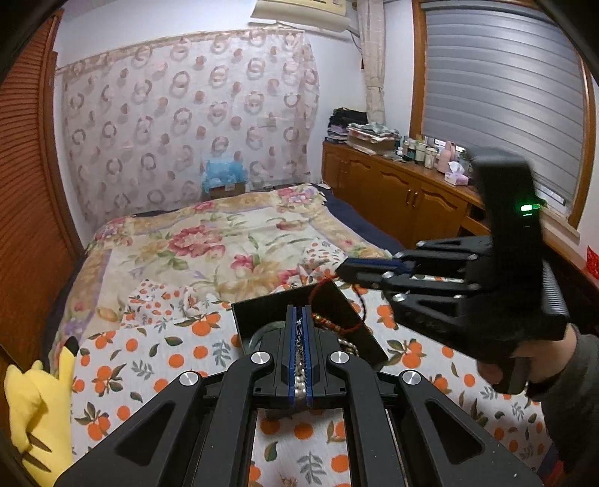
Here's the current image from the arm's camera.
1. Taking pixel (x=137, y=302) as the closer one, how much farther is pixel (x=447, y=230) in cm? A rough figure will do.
55 cm
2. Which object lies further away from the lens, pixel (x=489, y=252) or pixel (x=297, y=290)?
pixel (x=297, y=290)
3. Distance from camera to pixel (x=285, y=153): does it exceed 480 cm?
no
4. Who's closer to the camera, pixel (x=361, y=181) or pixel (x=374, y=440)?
pixel (x=374, y=440)
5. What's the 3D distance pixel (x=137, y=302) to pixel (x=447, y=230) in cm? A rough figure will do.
155 cm
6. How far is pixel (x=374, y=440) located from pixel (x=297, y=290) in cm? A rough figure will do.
23 cm
